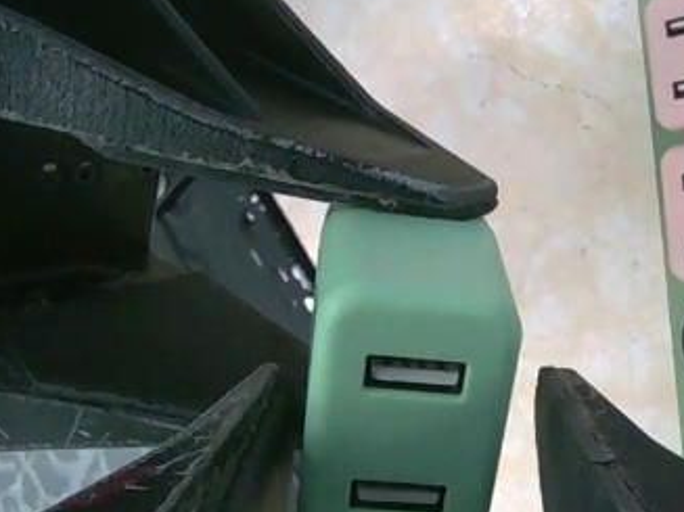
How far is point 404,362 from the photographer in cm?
11.4

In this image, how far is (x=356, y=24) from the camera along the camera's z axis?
16.45 inches

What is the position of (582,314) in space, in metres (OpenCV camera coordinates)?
(0.097, 0.024, 0.357)

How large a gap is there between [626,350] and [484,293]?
256 mm

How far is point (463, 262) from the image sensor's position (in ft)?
0.393

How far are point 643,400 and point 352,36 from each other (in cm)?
20.8

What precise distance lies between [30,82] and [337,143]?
0.043m

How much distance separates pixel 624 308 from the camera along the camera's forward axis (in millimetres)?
346

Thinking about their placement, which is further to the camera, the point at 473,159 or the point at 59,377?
the point at 473,159

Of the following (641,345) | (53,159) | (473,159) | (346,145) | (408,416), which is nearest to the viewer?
(408,416)

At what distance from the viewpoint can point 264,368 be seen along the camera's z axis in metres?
0.140

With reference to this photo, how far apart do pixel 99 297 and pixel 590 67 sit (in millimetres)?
235

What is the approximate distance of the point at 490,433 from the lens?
0.115 meters

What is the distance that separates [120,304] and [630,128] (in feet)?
0.749

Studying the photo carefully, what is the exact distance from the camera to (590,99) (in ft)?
1.144

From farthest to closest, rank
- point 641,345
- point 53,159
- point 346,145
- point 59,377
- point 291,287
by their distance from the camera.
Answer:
point 291,287 > point 641,345 > point 53,159 > point 59,377 > point 346,145

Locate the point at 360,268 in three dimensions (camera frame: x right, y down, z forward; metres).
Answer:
(0.003, 0.002, 0.115)

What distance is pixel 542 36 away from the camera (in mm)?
360

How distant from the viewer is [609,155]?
345 mm

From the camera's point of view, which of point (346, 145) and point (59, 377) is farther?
point (59, 377)

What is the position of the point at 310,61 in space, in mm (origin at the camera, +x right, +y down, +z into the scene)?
(-5, -33, 157)

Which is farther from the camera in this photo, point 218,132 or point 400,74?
point 400,74

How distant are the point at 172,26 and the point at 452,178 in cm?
5.1
